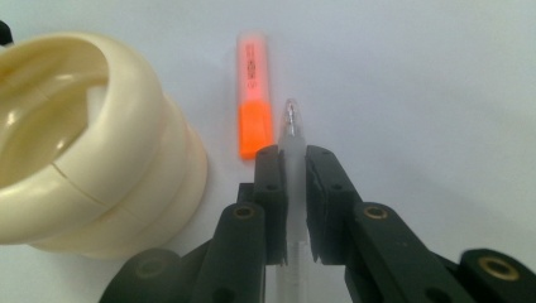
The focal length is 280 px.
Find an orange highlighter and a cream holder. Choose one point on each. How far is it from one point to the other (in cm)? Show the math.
Orange highlighter: pixel (255, 133), depth ≈ 19.2 cm
Cream holder: pixel (103, 158), depth ≈ 10.2 cm
Gap across the image ≈ 5.5 cm
Depth gap = 19.2 - 10.2 = 9.0 cm
Straight-line distance = √(gap across the image² + depth gap²) = √(5.5² + 9.0²) = 10.5 cm
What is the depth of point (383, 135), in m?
0.193
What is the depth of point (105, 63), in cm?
13.6
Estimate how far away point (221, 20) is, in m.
0.268
